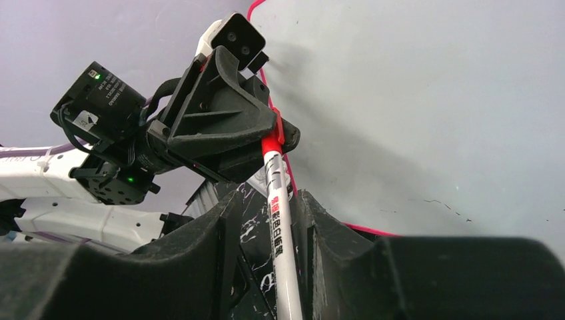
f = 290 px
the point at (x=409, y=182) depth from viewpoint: 28.4 centimetres
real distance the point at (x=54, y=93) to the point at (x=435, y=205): 72.6 centimetres
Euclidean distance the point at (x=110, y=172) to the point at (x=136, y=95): 9.2 centimetres
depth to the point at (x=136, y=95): 25.9 centimetres
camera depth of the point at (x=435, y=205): 27.2 centimetres
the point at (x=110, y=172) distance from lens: 29.6 centimetres
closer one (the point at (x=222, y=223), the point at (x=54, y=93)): the point at (x=222, y=223)
